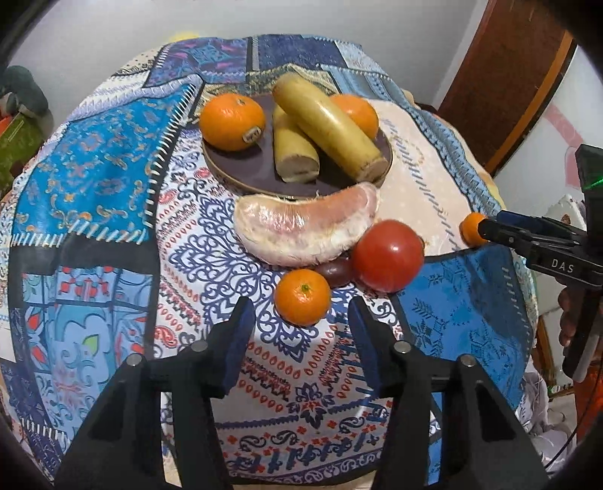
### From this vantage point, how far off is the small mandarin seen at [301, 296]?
12.6 centimetres

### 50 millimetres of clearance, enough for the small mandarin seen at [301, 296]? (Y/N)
Y

